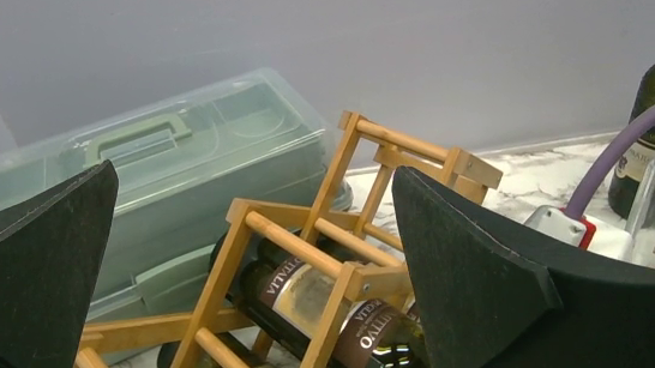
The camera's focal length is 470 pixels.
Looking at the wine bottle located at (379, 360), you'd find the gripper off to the left in this shot.
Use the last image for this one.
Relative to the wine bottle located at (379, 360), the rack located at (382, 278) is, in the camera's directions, 0.3 cm to the right, 5.4 cm up and 0.7 cm forward.
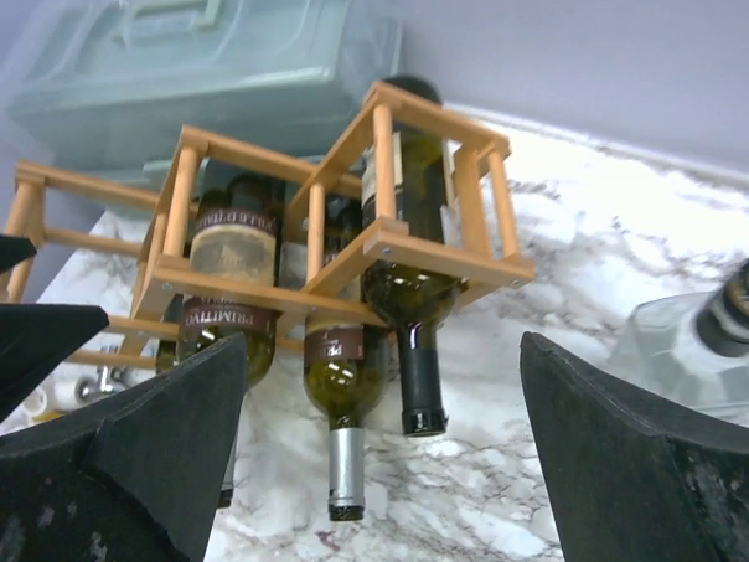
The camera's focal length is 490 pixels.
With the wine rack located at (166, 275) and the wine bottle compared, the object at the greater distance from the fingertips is the wine bottle.
